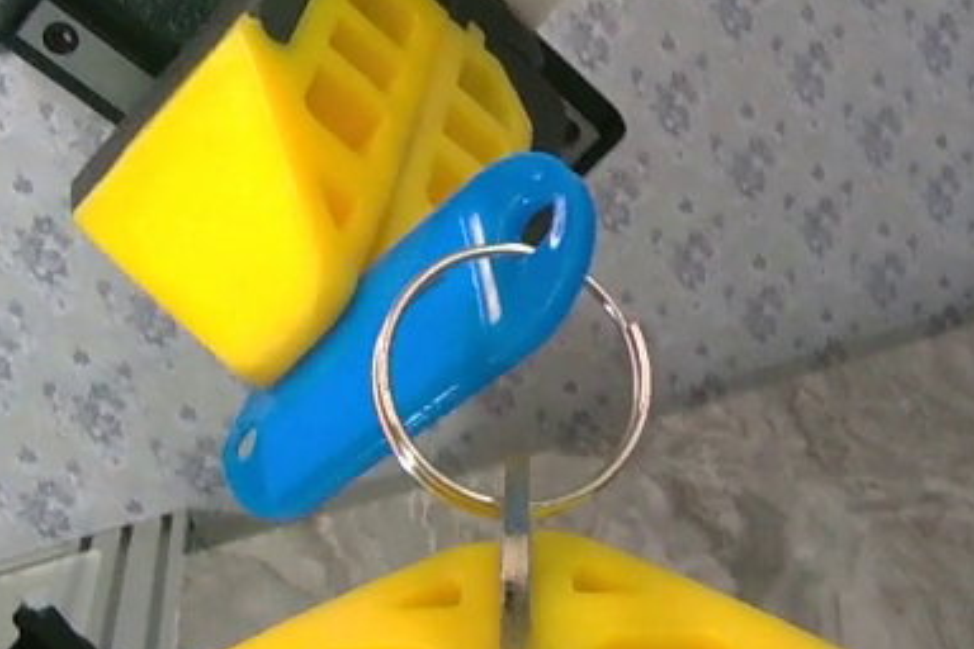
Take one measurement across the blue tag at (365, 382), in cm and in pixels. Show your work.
Real size ≈ 4.7 cm
Endpoints: (235, 494), (590, 191)
Size in the image = √((590 - 235)² + (494 - 191)²) = 467 px
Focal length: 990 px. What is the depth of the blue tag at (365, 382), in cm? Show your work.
Depth = focal length · real size / size in the image = 990 · 4.7 / 467 = 10.0 cm
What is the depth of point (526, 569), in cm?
7.7
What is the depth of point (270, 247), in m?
0.105
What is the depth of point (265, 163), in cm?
10.8
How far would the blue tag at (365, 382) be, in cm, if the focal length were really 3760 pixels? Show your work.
Depth = focal length · real size / size in the image = 3760 · 4.7 / 467 = 37.8 cm
